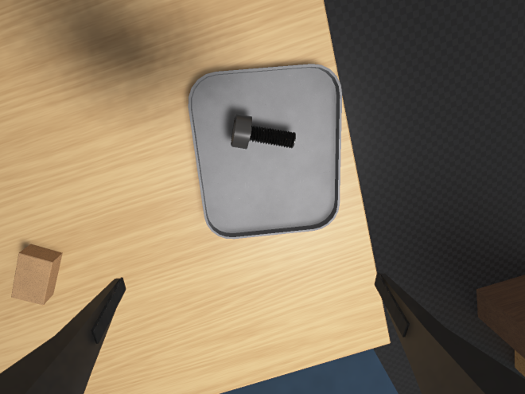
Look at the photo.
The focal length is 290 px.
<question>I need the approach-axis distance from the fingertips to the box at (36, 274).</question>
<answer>203 millimeters</answer>
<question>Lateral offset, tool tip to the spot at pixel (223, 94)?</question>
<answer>left: 29 millimeters</answer>
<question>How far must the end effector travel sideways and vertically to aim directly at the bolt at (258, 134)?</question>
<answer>right: 12 millimeters, up: 4 millimeters</answer>
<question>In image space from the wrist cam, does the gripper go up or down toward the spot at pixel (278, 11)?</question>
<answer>up</answer>
